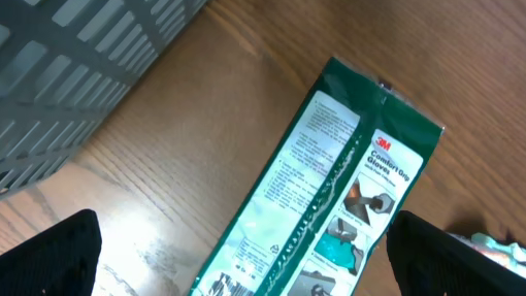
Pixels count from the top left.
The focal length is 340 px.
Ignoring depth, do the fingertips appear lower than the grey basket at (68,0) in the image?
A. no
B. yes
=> B
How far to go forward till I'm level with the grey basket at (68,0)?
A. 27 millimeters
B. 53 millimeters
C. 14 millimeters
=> B
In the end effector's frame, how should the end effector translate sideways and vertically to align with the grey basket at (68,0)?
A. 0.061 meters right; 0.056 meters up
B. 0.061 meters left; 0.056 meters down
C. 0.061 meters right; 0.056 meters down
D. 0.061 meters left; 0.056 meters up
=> D
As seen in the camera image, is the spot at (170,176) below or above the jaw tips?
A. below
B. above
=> B
